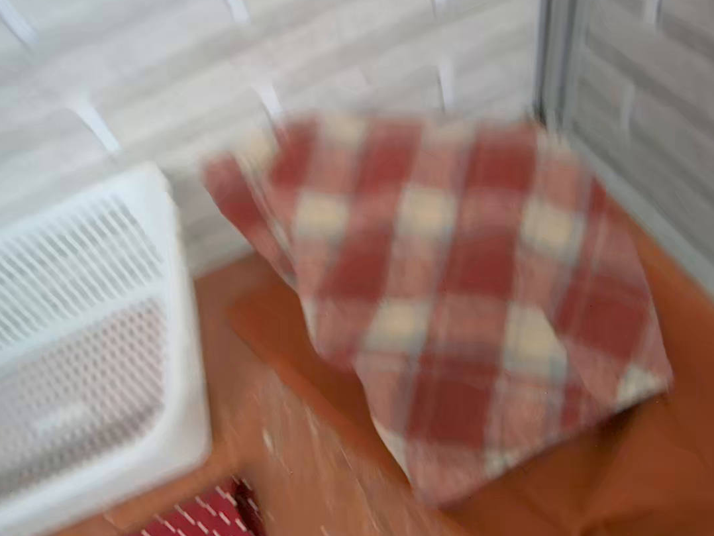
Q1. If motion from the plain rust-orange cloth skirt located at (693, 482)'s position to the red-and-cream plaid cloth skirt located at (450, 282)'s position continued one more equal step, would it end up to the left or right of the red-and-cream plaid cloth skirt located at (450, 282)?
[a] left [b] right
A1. [a] left

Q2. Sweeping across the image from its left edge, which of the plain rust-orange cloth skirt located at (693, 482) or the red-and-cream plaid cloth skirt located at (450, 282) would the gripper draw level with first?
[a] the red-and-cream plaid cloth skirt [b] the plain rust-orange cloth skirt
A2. [a] the red-and-cream plaid cloth skirt

